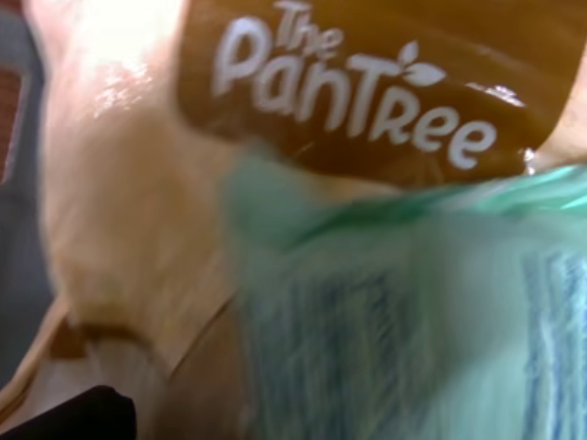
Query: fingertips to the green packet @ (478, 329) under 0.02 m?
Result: No.
